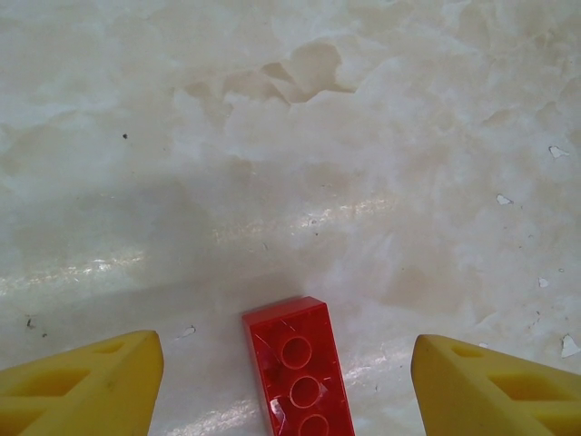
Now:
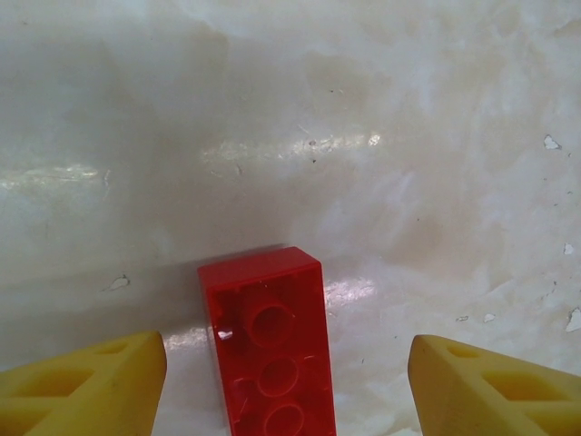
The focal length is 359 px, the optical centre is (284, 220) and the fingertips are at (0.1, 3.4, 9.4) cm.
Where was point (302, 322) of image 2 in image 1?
[319, 349]
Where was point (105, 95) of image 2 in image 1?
[177, 207]
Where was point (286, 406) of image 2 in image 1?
[314, 416]
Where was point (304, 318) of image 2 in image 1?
[319, 346]
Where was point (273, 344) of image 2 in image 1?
[299, 368]
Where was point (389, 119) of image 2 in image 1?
[368, 199]
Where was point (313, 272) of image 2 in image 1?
[322, 310]
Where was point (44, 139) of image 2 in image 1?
[141, 239]
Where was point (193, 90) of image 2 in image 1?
[231, 197]
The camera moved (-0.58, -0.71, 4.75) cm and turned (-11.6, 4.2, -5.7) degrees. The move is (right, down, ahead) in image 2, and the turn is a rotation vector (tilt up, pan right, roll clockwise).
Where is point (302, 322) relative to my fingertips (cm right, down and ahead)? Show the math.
In image 1: (319, 349)
Lens distortion: small
Without the rotation = (319, 349) rotated by (11.6, -4.2, 5.7) degrees = (283, 273)
Disparity in y = 273 - 322 = -49 px
Pixels from centre = 273 - 220 = 53 px
Depth = (focal length × move down - pixels from centre × move ahead) / disparity = (359 × (-0.71) - 53 × 4.75) / (-49) = (-254.89 - 251.75) / (-49) = -506.64 / (-49) = 10.3 cm
Right of the camera = (x - centre x) × depth / focal length = (302 - 284) × 10.3 / 359 = 0.5 cm
Down from the camera = (y - centre y) × depth / focal length = (322 - 220) × 10.3 / 359 = 2.9 cm
From the fingertips = (right, down, depth) - fingertips = (0.5, 2.9, 10.3) - (0.1, 3.4, 9.4) = (0.4, -0.5, 0.9) cm
Between the fingers? maybe
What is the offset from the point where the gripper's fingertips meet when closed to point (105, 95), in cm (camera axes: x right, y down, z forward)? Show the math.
In image 1: (177, 207)
Lens distortion: small
Without the rotation = (177, 207) rotated by (11.6, -4.2, 5.7) degrees = (149, 119)
Disparity in x = 149 - 105 = 44 px
Pixels from centre = 149 - 284 = -135 px
Depth = (focal length × move right - pixels from centre × move ahead) / disparity = (359 × (-0.58) - (-135) × 4.75) / 44 = (-208.22 - (-641.25)) / 44 = 433.03 / 44 = 9.8 cm
Right of the camera = (x - centre x) × depth / focal length = (105 - 284) × 9.8 / 359 = -4.9 cm
Down from the camera = (y - centre y) × depth / focal length = (95 - 220) × 9.8 / 359 = -3.4 cm
From the fingertips = (right, down, depth) - fingertips = (-4.9, -3.4, 9.8) - (0.1, 3.4, 9.4) = (-5.0, -6.8, 0.4) cm
Between the fingers? no
